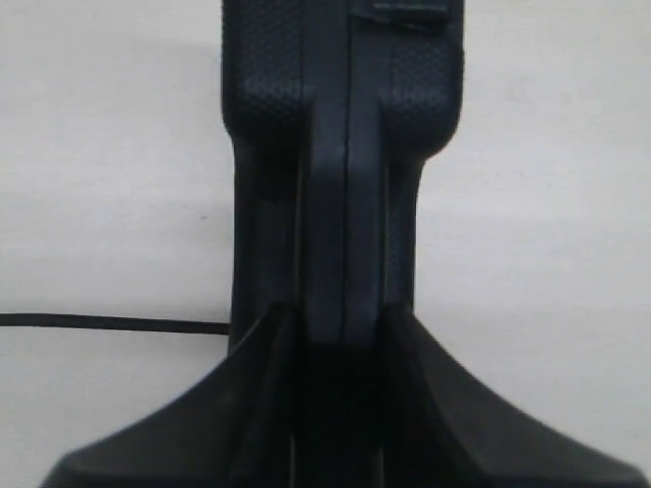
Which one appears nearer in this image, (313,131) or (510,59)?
(313,131)

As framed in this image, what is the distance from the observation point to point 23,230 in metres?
0.284

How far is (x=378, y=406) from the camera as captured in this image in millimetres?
108

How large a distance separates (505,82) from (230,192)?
0.186 meters

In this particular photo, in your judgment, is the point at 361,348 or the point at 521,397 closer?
the point at 361,348

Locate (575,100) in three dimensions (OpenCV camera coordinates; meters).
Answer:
(0.162, -0.079, 0.327)

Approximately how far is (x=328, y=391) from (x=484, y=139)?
0.253 meters

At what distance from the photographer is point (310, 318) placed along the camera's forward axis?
10.5cm

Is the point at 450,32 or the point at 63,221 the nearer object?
the point at 450,32

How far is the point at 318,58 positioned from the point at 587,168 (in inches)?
10.91

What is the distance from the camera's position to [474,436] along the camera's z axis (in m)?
0.065

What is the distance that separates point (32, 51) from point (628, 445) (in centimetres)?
44.3

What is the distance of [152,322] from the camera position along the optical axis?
293 millimetres

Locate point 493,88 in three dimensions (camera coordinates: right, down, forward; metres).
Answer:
(0.107, -0.084, 0.320)

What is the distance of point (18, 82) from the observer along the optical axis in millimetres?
283

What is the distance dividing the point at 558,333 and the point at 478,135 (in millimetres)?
139

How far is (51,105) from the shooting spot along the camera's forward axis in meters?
0.285

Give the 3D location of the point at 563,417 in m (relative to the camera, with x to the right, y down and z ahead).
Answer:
(0.155, 0.127, 0.329)

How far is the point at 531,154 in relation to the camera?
32.4 centimetres

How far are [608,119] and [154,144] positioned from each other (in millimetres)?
288

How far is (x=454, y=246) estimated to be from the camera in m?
0.318
